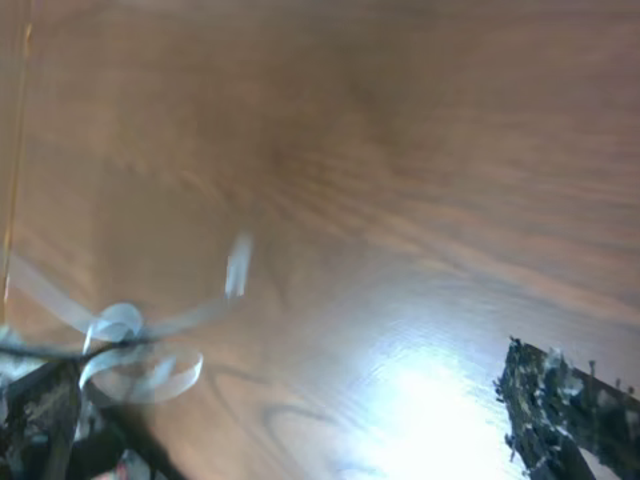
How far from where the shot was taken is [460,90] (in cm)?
35.6

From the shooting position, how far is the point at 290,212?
1.499 feet

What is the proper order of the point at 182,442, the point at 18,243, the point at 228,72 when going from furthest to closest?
the point at 18,243 > the point at 182,442 > the point at 228,72

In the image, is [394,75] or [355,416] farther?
[355,416]

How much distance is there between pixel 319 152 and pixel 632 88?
245 millimetres

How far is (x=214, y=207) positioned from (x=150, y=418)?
1.107 ft

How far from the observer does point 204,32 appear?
0.53 m

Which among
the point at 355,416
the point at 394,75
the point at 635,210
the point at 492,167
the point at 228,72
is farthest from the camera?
the point at 228,72

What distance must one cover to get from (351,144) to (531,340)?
0.22 metres

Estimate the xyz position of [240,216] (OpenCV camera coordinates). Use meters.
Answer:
(-0.093, -0.027, 0.499)

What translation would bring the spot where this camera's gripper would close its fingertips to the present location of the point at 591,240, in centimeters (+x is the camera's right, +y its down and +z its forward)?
(19.2, -3.4, 21.6)

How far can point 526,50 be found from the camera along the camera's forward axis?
0.33 meters

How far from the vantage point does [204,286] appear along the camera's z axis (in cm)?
53.8

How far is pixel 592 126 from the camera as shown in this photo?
1.012 feet

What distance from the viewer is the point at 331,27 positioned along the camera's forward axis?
16.65 inches

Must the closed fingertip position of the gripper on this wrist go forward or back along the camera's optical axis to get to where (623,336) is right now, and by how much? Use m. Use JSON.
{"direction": "forward", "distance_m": 0.207}

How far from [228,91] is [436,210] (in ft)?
0.95

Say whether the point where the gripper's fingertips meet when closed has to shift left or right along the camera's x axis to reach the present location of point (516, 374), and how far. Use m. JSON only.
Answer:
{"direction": "right", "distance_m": 0.052}

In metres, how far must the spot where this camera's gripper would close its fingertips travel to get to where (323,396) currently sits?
0.37

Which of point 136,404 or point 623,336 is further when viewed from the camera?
point 136,404

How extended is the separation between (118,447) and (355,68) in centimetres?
61.0

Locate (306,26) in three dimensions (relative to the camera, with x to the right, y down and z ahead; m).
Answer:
(-0.015, -0.219, 0.441)

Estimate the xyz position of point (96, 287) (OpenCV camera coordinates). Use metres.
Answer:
(-0.376, 0.080, 0.696)

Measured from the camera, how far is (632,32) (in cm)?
29.6

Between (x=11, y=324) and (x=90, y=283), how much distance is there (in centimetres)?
39.9

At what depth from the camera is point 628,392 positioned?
0.30 metres

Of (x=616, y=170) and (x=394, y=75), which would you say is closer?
(x=616, y=170)
